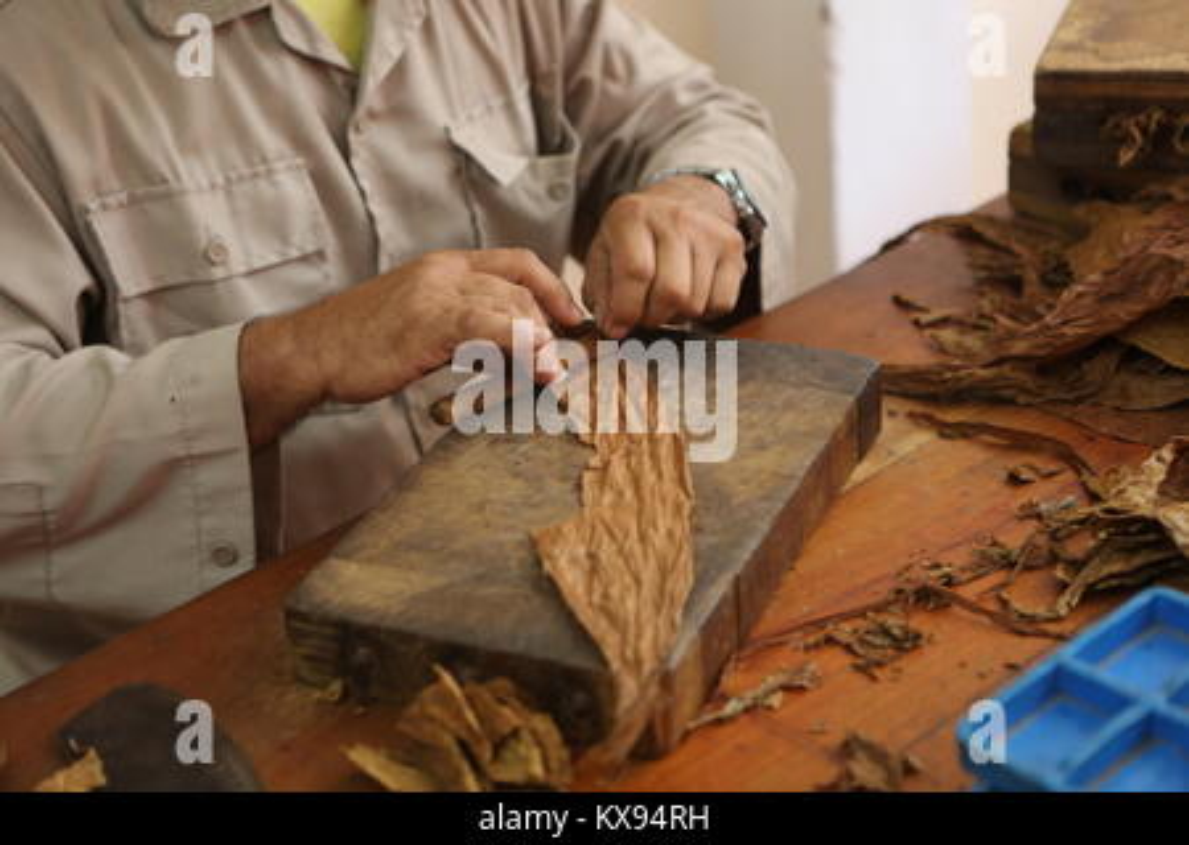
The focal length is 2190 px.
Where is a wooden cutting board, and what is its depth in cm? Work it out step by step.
Pixel: (503, 590)
Edge pixels: (297, 658), (878, 426)
Span in the image = sqrt((878 - 297)^2 + (658 - 426)^2) = 626 px
Real span ≈ 31.1 cm
Depth = focal length * real span / span in the image = 2190 * 31.1 / 626 = 108.8 cm
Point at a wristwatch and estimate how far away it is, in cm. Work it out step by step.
Pixel: (733, 191)
Edge pixels: (675, 167), (767, 228)
Span in the image = sqrt((767 - 675)^2 + (228 - 167)^2) = 110 px
Real span ≈ 7.6 cm
Depth = focal length * real span / span in the image = 2190 * 7.6 / 110 = 151.3 cm
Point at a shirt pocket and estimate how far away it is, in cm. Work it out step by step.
Pixel: (210, 252)
Edge pixels: (109, 278), (326, 223)
Span in the image = sqrt((326 - 109)^2 + (278 - 223)^2) = 224 px
Real span ≈ 14.4 cm
Depth = focal length * real span / span in the image = 2190 * 14.4 / 224 = 140.8 cm
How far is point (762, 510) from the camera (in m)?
1.12
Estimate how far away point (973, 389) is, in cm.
132.1
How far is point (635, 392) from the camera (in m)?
1.25
